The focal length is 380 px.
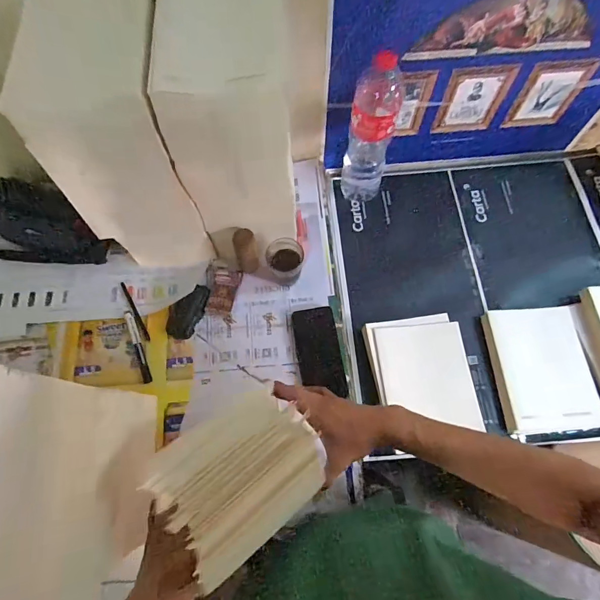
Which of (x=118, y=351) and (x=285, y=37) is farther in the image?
(x=118, y=351)

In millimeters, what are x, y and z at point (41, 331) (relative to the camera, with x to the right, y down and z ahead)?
(-508, 62, 746)

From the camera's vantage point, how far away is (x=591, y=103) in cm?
80.4

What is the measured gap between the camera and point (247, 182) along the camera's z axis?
0.76 metres

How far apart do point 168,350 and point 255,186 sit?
366mm

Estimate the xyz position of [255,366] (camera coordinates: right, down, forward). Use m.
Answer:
(-0.082, 0.124, 0.707)

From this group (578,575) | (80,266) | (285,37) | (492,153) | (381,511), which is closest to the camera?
(578,575)

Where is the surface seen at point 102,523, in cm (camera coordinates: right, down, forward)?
(-24.3, 27.5, 46.8)

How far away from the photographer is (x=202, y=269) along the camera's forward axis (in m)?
0.76

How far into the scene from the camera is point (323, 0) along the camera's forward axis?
56.9cm

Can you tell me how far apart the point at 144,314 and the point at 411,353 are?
1.702 feet

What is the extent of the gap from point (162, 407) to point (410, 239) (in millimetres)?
632

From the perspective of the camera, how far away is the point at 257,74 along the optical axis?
63.7 cm

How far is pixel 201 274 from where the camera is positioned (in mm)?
762

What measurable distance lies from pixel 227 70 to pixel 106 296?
482 mm

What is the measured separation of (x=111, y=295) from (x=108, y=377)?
168 mm

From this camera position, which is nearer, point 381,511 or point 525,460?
point 525,460

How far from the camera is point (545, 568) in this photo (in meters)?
0.38

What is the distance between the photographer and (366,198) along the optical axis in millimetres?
884

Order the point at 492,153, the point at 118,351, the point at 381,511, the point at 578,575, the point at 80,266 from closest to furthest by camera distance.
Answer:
the point at 578,575 → the point at 381,511 → the point at 118,351 → the point at 80,266 → the point at 492,153

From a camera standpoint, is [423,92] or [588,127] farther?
[588,127]

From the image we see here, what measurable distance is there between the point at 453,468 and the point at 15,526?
452 millimetres

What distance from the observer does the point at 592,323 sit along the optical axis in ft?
2.38
